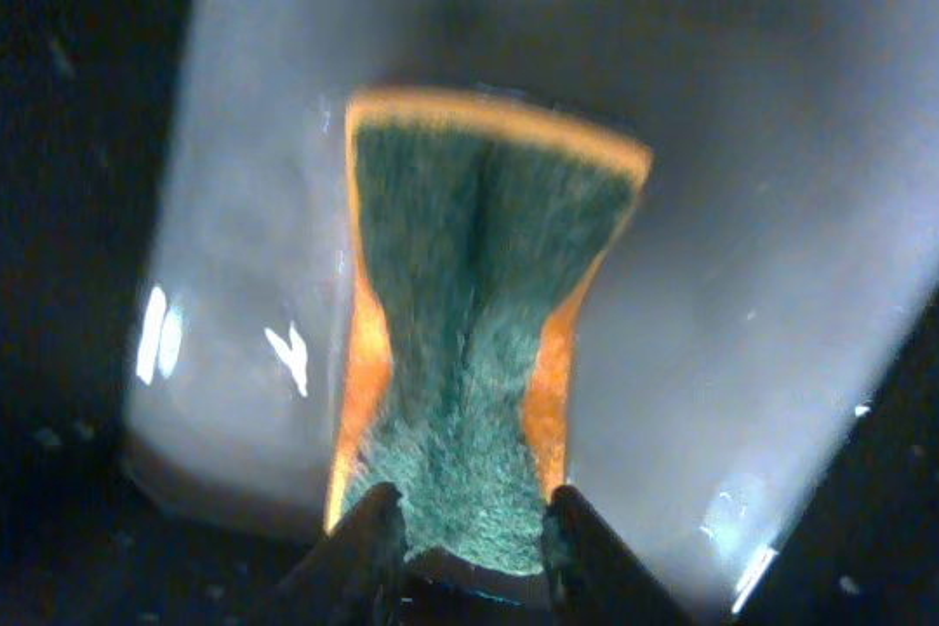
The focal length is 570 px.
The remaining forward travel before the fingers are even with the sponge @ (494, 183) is 4 centimetres.
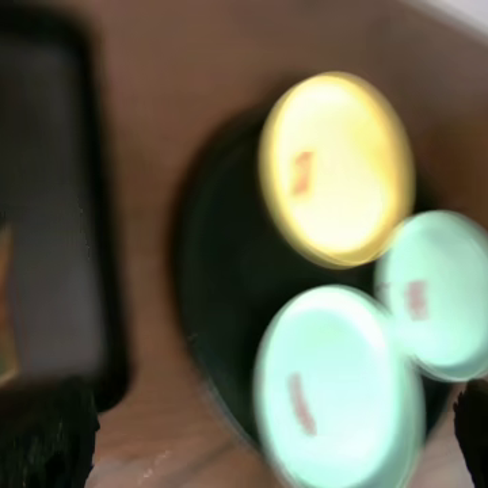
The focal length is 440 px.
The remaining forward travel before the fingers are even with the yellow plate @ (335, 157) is 37 centimetres.
